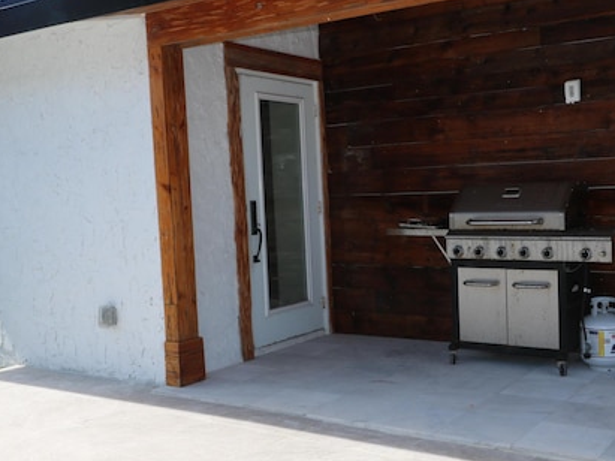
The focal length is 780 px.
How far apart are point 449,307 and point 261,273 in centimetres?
141

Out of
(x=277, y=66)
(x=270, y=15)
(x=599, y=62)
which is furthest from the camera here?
(x=277, y=66)

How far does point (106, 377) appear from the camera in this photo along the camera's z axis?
208 inches

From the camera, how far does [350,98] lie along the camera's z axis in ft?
19.9

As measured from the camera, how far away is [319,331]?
20.4ft

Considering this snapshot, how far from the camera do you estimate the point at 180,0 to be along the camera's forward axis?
4.13 m

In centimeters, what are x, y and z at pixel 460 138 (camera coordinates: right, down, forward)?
(109, -66, 550)

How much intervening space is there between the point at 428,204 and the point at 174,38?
2.21 m

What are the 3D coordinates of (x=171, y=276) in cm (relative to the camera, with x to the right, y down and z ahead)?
(-83, 28, 481)

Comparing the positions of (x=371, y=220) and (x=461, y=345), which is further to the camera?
(x=371, y=220)

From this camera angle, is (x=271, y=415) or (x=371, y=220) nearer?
(x=271, y=415)

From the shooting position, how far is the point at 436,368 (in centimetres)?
492

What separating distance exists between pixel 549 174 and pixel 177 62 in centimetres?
250

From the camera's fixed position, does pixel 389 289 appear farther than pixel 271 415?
Yes

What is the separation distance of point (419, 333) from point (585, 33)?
2.45 m

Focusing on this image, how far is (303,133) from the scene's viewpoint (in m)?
6.08

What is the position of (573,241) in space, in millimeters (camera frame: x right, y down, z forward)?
(1547, 64, 4404)

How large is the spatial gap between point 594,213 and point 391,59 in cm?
192

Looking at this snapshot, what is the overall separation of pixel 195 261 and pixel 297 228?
49.4 inches

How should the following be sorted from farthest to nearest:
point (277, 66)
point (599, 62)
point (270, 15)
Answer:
point (277, 66) → point (599, 62) → point (270, 15)

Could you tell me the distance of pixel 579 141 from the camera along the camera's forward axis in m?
4.97

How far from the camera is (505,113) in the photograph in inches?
208

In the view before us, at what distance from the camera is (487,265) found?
483cm
